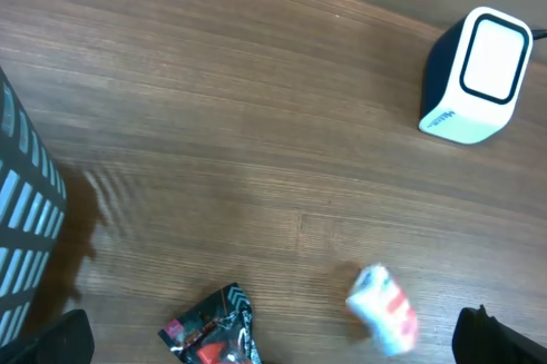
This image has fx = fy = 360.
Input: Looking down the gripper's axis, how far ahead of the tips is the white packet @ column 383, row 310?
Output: ~18.6 centimetres.
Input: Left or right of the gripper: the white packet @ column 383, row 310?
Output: Right.
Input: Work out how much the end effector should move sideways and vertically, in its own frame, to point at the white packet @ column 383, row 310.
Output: Right: 10.2 centimetres / down: 16.7 centimetres.
